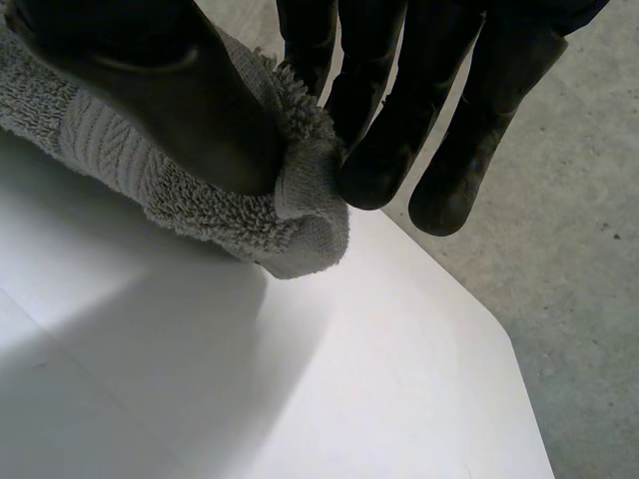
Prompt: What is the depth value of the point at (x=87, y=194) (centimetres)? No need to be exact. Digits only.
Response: 23

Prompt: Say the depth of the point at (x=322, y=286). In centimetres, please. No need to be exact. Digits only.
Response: 33

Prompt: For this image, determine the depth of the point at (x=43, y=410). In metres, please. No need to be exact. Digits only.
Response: 0.13

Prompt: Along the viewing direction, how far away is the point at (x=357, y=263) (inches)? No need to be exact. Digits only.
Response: 16

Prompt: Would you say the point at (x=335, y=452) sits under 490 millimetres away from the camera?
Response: Yes.

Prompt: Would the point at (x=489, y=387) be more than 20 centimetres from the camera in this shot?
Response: Yes.

